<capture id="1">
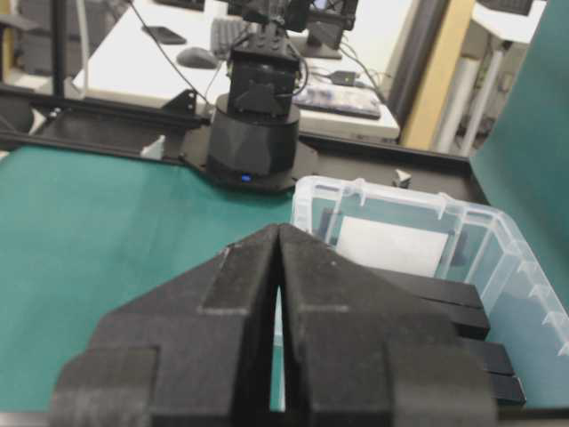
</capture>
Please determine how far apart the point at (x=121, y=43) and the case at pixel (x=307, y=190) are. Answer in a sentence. A string stretched from the point at (x=121, y=43) to the case at pixel (x=307, y=190) would measure 42.5 in.
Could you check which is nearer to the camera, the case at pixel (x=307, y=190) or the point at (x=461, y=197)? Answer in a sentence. Between the point at (x=461, y=197) and the case at pixel (x=307, y=190), the nearer to the camera turns out to be the case at pixel (x=307, y=190).
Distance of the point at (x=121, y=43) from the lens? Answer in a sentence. From where the picture was taken, the point at (x=121, y=43) is about 54.9 in away.
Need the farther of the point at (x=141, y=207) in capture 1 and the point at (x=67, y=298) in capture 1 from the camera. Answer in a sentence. Between the point at (x=141, y=207) in capture 1 and the point at (x=67, y=298) in capture 1, the one lying at greater depth is the point at (x=141, y=207) in capture 1.
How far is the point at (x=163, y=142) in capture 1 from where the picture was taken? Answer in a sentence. From the lens, the point at (x=163, y=142) in capture 1 is about 34.5 in away.
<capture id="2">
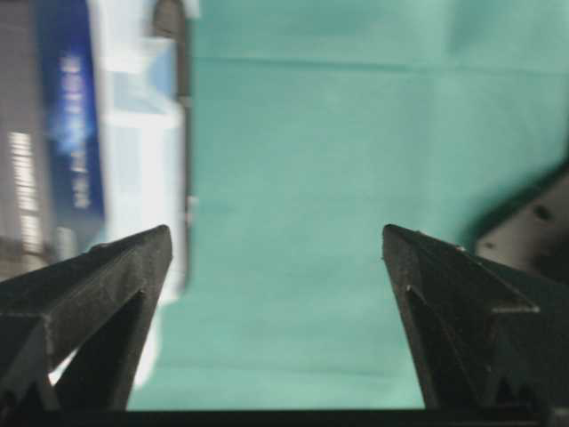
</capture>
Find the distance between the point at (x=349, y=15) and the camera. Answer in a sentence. From the viewpoint of this photo, the point at (x=349, y=15) is 14.0 in away.
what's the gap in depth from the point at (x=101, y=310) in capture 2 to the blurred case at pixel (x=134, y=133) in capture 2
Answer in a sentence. Measured from the camera, the blurred case at pixel (x=134, y=133) in capture 2 sits behind the point at (x=101, y=310) in capture 2 by 4.2 in.
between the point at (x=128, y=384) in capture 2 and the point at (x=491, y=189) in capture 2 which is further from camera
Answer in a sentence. Comparing the point at (x=128, y=384) in capture 2 with the point at (x=491, y=189) in capture 2, the object at greater depth is the point at (x=491, y=189) in capture 2.
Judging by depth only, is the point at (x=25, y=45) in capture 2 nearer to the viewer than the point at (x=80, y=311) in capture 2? No
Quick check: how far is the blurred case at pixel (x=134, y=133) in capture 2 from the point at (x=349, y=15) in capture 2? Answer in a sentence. A straight line from the blurred case at pixel (x=134, y=133) in capture 2 to the point at (x=349, y=15) in capture 2 would be 7.6 in long.
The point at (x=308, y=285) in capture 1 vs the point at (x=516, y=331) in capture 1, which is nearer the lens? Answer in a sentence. Of the point at (x=308, y=285) in capture 1 and the point at (x=516, y=331) in capture 1, nearest the camera position is the point at (x=308, y=285) in capture 1.
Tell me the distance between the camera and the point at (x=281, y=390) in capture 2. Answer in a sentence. The depth of the point at (x=281, y=390) in capture 2 is 18.6 in.
